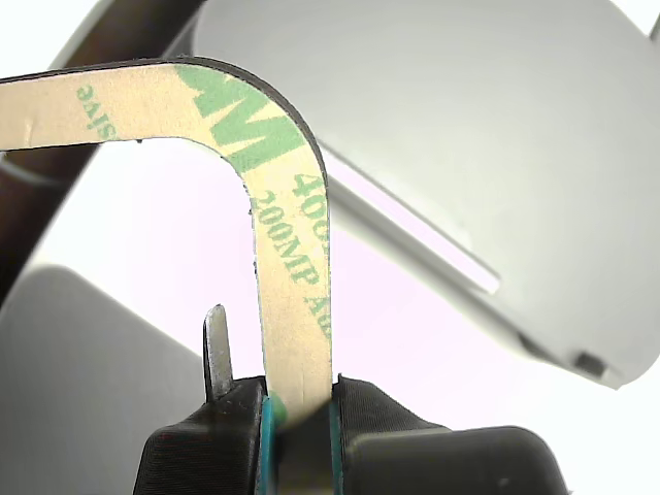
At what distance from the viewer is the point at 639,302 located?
28.9 cm

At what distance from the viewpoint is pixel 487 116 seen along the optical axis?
26.6 cm

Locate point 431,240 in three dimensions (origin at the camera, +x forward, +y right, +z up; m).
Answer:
(0.262, 0.033, 0.008)

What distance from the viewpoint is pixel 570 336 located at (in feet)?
0.926

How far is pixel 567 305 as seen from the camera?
281 mm

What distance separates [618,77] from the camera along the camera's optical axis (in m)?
0.281

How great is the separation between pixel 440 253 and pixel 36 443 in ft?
0.621

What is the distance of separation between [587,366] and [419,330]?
79mm

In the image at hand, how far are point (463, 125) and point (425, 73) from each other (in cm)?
2.5

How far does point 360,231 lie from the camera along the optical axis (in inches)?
11.94

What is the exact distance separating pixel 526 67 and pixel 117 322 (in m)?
0.197

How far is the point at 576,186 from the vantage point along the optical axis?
0.278 metres

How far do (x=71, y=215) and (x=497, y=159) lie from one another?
0.561 ft

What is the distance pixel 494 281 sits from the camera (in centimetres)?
27.1

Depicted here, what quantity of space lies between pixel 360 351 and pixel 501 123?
11.6cm

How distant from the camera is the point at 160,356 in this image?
11.26 inches

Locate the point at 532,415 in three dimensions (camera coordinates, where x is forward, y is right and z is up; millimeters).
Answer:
(338, 95, -76)

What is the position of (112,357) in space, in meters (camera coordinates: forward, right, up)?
(0.280, -0.095, -0.039)
